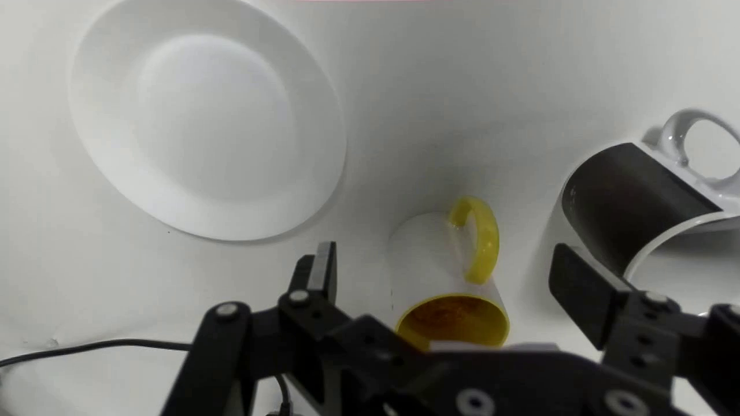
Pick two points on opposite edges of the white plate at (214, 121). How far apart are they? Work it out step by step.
Actual size ≈ 19.1 cm
Opposite edges: (73, 120), (343, 120)
Size in pixels = 343 - 73 = 270 px
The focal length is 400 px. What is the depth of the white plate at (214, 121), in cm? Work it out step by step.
Depth = focal length * actual size / size in pixels = 400 * 19.1 / 270 = 28.3 cm
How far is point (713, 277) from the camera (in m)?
0.275
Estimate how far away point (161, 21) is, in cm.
25.3
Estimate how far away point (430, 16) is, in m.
0.259
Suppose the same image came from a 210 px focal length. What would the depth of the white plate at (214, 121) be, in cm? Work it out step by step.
Depth = focal length * actual size / size in pixels = 210 * 19.1 / 270 = 14.9 cm
